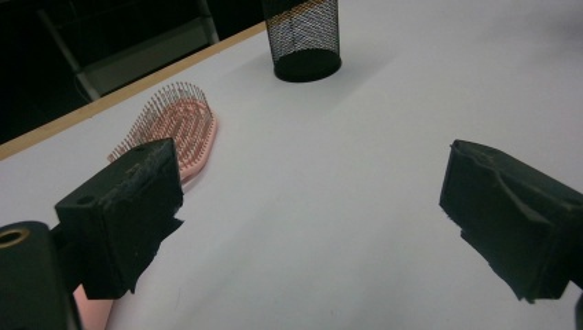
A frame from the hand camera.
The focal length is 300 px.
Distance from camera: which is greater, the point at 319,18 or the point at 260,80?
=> The point at 260,80 is the more distant one.
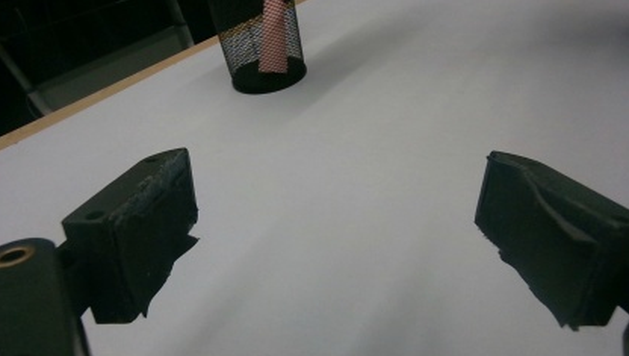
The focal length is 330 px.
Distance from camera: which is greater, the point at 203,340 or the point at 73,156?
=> The point at 73,156 is the more distant one.
